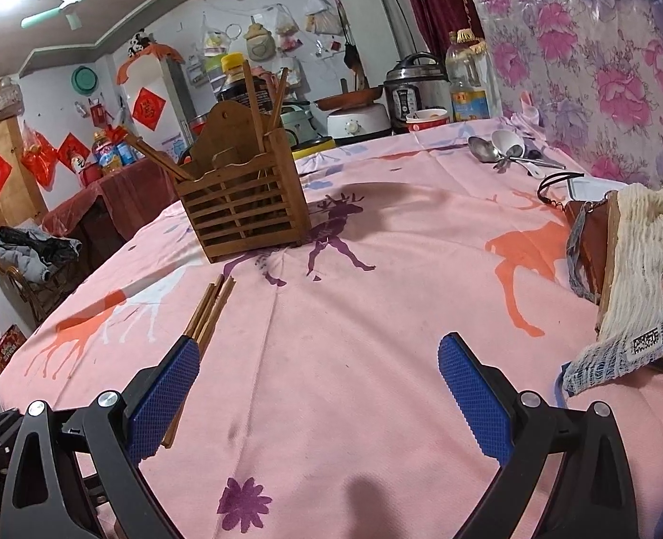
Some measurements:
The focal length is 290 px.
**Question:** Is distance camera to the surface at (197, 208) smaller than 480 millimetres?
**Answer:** Yes

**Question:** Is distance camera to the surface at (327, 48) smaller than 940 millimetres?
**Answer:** No

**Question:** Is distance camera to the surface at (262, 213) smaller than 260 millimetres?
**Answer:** No

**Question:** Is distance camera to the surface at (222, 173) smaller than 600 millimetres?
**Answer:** Yes

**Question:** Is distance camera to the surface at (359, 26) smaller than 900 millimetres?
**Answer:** No

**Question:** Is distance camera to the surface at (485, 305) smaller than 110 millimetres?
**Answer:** No

